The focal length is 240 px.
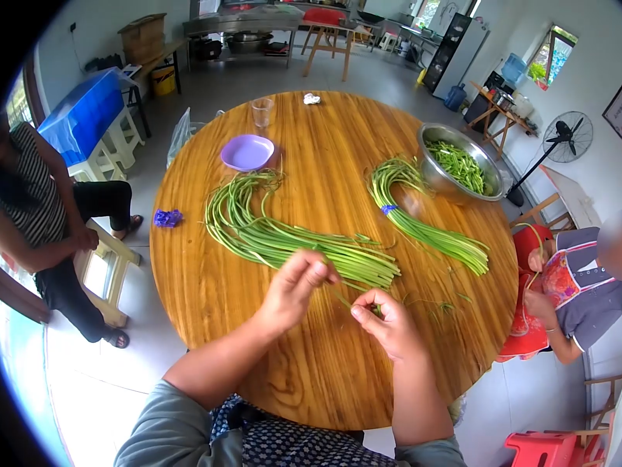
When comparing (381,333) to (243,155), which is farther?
(243,155)

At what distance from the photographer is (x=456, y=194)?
56.3 centimetres

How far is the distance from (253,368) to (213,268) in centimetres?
20.7

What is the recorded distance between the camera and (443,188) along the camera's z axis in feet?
1.935

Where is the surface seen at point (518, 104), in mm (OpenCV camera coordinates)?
(2545, -1705, 1832)

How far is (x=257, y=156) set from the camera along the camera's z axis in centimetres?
60.0

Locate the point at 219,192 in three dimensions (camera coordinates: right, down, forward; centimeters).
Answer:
(-21.5, -9.4, 52.4)

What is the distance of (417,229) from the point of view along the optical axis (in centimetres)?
52.2

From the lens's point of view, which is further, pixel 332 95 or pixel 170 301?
pixel 332 95

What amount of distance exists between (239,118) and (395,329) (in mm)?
744

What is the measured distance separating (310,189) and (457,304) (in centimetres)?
44.6

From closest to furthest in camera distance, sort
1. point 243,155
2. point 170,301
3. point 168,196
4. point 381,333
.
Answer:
point 381,333
point 170,301
point 168,196
point 243,155

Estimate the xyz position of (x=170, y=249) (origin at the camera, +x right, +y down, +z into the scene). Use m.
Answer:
(-0.301, 0.031, 0.446)

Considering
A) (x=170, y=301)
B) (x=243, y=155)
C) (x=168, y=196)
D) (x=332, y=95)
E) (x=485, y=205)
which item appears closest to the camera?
(x=170, y=301)

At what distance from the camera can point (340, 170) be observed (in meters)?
0.619

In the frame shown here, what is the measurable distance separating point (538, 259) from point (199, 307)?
88.3 cm

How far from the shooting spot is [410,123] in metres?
0.860

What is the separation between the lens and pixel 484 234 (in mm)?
597

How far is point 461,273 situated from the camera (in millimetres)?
505

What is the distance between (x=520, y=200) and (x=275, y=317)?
3.981m

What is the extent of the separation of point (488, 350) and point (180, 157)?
0.943 metres

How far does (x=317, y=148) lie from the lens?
2.163 ft
